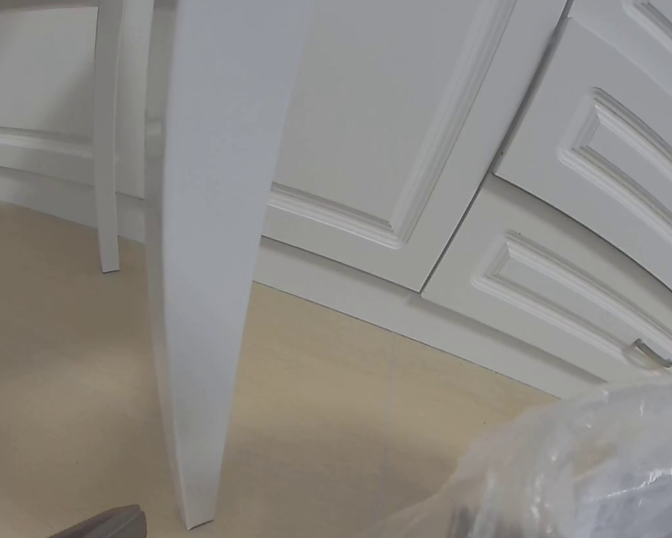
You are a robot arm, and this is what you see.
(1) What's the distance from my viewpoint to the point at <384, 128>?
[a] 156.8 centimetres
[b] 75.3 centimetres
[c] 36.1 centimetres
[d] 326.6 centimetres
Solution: [c]
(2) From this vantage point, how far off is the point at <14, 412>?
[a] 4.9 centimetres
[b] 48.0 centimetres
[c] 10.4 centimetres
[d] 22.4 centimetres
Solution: [d]
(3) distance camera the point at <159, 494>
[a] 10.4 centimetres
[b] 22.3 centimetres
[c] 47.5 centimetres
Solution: [b]
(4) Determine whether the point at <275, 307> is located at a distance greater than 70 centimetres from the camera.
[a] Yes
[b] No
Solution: [b]
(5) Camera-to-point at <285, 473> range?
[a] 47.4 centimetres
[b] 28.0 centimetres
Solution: [b]
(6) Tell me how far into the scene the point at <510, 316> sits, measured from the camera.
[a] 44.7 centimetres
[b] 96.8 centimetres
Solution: [a]
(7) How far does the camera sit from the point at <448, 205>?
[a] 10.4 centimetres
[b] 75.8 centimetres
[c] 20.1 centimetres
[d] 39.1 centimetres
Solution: [d]
